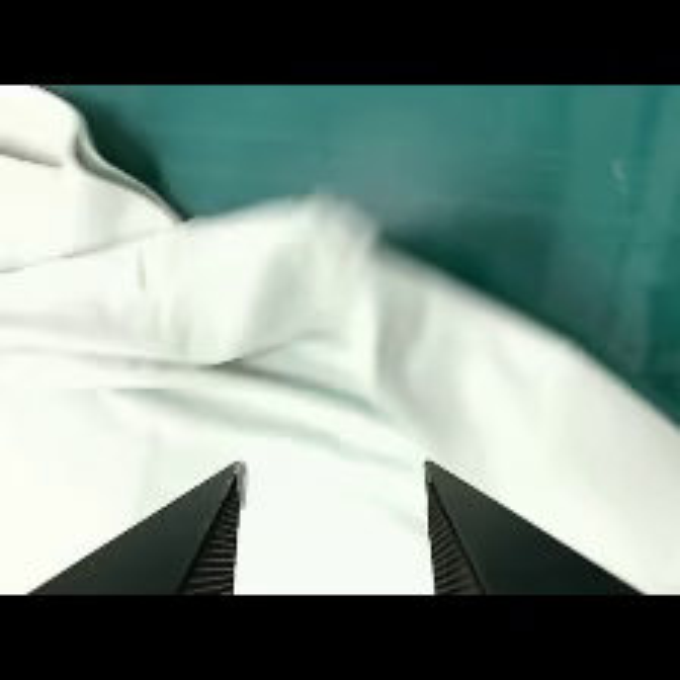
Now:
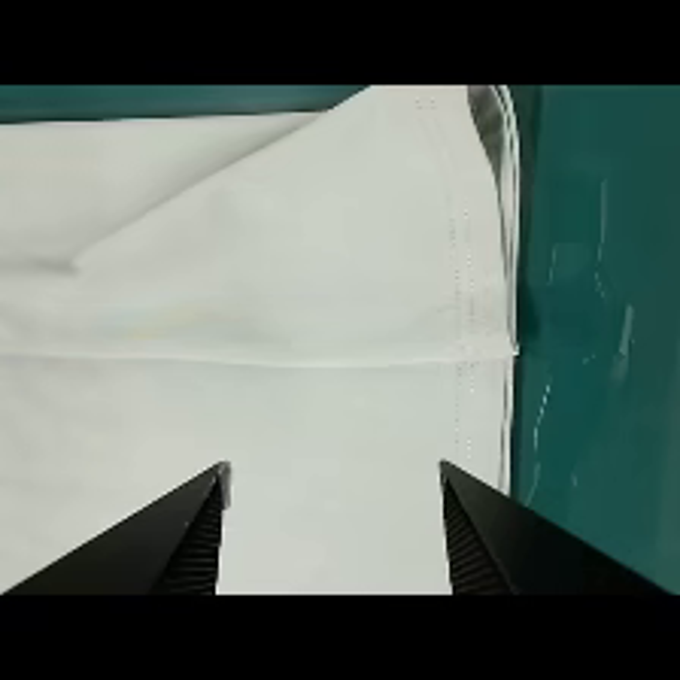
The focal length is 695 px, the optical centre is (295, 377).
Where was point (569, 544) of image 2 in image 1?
on the gripper
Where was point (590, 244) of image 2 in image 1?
out of view
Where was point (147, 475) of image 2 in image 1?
out of view
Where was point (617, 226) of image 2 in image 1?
out of view
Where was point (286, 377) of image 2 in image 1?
out of view
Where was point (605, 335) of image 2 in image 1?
out of view
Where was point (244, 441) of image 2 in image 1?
out of view
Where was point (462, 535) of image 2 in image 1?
on the gripper
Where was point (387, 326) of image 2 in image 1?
out of view
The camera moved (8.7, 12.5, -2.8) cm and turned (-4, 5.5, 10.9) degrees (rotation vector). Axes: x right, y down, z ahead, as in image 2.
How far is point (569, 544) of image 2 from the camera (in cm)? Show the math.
In image 1: it moves with the camera, so can't triangulate
Estimated depth ≈ 11.9 cm
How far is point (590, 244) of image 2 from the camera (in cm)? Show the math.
In image 1: out of view, so can't triangulate
Estimated depth ≈ 31.8 cm
